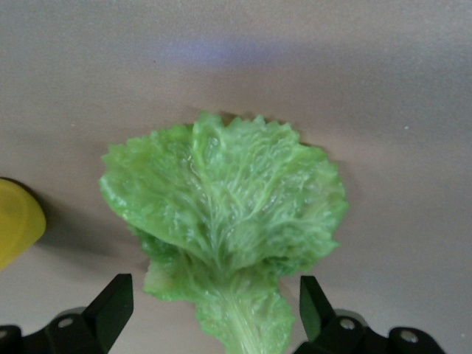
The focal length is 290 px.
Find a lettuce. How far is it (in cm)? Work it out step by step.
Location: (233, 206)
Edges: (127, 140), (299, 270)
Size in the image = sqrt((299 - 127)^2 + (270 - 140)^2) = 216 px
Real size: about 10.7 cm
Distance from the camera = focal length * real size / size in the image = 290 * 10.7 / 216 = 14.4 cm
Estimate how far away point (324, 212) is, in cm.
13.1
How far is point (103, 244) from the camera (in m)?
0.179
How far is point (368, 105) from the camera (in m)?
0.119
